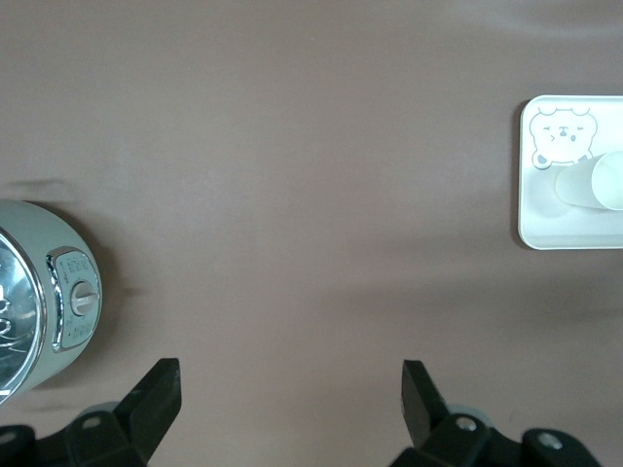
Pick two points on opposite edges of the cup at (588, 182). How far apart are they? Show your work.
Actual size: about 6.1 cm
Endpoints: (588, 160), (588, 206)
Apparent size = 206 - 160 = 46 px
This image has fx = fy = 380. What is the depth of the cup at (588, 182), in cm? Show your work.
Depth = focal length * actual size / apparent size = 380 * 6.1 / 46 = 50.4 cm
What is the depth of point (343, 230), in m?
0.54
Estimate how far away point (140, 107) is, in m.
0.52
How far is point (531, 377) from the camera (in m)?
0.57
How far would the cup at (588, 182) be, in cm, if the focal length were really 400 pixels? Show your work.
Depth = focal length * actual size / apparent size = 400 * 6.1 / 46 = 53.0 cm
